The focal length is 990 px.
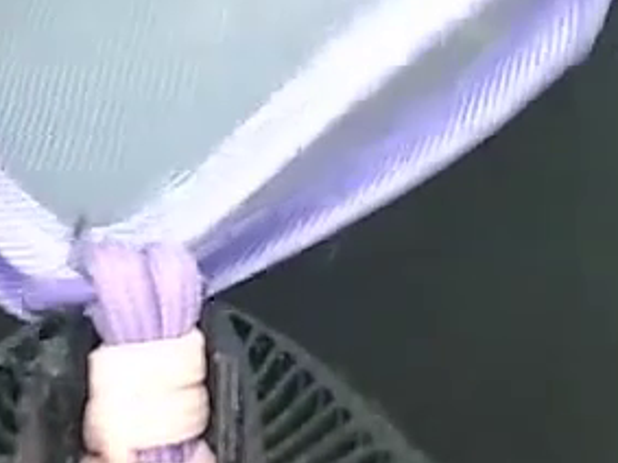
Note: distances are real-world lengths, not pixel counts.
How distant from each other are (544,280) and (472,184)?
46 mm

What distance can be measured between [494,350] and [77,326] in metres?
0.262

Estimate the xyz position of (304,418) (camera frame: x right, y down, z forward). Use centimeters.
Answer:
(-0.1, 2.0, 11.0)

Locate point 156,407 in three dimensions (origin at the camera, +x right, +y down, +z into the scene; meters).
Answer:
(-0.019, 0.022, 0.123)

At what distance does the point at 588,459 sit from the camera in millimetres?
382

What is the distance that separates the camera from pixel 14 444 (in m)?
0.103

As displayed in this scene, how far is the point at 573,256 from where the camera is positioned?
38.0 centimetres

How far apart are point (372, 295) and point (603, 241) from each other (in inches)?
3.84

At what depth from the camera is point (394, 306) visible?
35.2 centimetres

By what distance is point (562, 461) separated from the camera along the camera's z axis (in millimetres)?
378

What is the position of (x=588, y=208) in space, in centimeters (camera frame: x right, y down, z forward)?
(10.4, -0.9, 38.3)

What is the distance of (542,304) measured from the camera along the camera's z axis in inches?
14.77

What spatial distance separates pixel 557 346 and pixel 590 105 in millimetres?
91

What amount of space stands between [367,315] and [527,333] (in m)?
0.064

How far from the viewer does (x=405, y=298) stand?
0.354m

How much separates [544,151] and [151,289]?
0.270 m

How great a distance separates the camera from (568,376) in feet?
1.244

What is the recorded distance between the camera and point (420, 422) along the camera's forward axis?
1.169 feet
